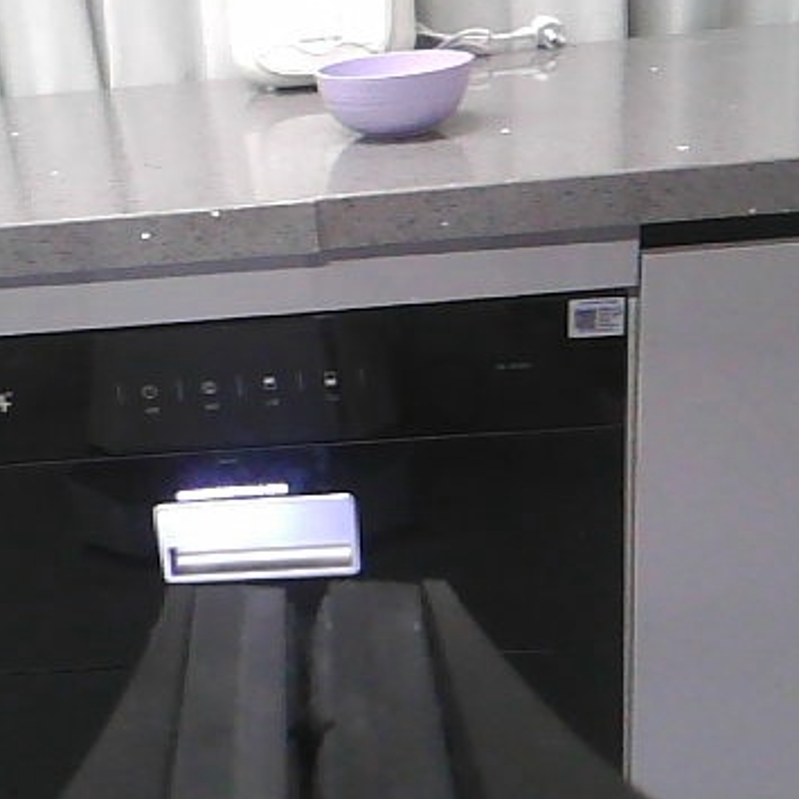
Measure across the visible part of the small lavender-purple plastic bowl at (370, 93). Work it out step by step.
Real span ≈ 11.7 cm
Edges: (320, 93), (462, 93)
Span in the image = 462 - 320 = 142 px
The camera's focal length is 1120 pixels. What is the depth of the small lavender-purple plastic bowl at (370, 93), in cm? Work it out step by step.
Distance from the camera = focal length × real span / span in the image = 1120 × 11.7 / 142 = 92.3 cm
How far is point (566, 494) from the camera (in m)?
0.88
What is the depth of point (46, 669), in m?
0.98
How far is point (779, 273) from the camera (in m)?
0.80
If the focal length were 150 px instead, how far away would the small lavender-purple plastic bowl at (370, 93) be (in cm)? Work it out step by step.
Distance from the camera = focal length × real span / span in the image = 150 × 11.7 / 142 = 12.4 cm
